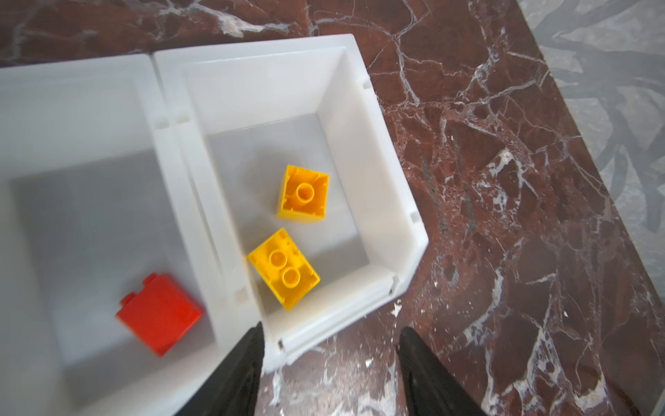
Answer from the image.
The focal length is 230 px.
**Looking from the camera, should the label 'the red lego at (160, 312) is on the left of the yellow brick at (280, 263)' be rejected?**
no

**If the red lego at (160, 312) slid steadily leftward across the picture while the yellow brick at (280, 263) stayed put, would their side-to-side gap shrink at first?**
no

